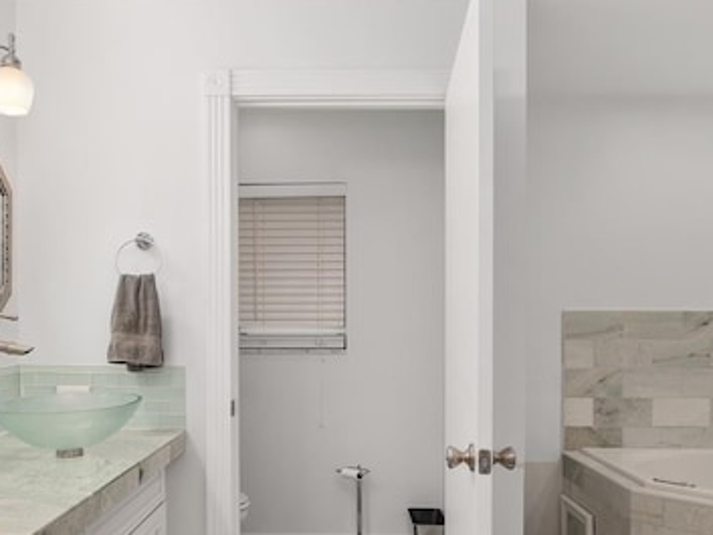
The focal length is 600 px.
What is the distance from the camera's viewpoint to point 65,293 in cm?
215

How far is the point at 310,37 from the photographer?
2.24 metres

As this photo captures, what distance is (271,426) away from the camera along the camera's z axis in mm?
3090

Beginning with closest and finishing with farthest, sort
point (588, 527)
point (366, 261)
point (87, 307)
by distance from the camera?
1. point (87, 307)
2. point (588, 527)
3. point (366, 261)

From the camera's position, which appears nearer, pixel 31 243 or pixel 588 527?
pixel 31 243

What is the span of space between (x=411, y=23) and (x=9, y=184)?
154cm

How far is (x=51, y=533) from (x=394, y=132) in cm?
254

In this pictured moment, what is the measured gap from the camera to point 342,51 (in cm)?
224

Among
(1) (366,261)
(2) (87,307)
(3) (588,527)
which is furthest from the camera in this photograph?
(1) (366,261)

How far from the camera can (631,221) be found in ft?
10.5

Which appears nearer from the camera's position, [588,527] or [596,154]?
[588,527]

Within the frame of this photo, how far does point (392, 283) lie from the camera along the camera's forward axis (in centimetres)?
316

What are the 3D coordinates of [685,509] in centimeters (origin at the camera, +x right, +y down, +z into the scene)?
(126, 93, 226)

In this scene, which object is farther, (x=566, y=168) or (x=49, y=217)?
(x=566, y=168)

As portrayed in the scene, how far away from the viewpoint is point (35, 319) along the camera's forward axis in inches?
83.9

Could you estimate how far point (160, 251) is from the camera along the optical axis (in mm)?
2165

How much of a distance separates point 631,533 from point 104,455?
2046 millimetres

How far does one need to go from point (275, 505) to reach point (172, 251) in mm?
1605

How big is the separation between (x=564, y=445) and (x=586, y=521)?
44 cm

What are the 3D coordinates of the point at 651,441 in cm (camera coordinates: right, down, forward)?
(151, 90, 307)

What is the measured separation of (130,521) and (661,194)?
9.68ft

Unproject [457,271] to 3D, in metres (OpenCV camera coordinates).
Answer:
(0.30, 0.02, 1.84)

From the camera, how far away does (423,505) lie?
3.05 m
